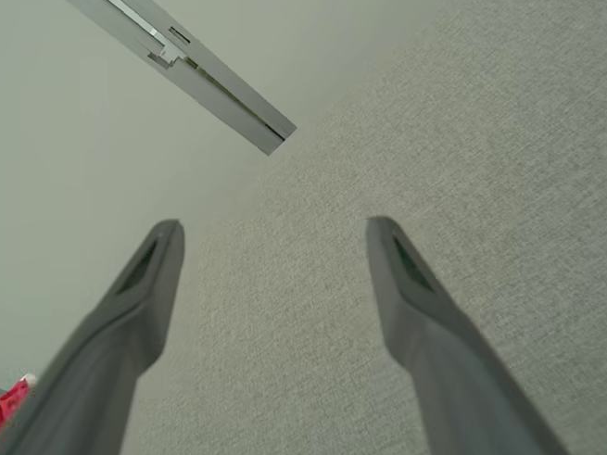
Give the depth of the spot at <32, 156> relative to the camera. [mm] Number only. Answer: 752
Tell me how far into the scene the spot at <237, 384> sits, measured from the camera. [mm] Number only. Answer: 294
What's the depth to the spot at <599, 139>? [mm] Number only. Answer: 210
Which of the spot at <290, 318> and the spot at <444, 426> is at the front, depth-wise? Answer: spot at <444, 426>
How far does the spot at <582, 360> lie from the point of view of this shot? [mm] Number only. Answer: 175
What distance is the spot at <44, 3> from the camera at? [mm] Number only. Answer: 608
